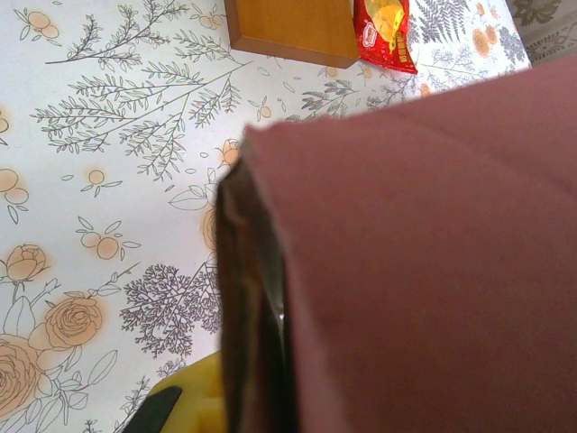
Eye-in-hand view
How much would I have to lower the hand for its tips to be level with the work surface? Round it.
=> 0.15 metres.
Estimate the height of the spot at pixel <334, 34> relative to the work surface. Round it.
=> 0.02 metres.
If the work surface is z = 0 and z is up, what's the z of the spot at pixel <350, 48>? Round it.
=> 0.02 metres.
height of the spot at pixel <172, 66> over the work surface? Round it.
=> 0.00 metres.
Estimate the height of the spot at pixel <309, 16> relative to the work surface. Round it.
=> 0.02 metres.
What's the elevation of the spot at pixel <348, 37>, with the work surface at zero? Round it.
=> 0.02 metres.
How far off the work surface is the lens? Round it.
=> 0.23 metres.
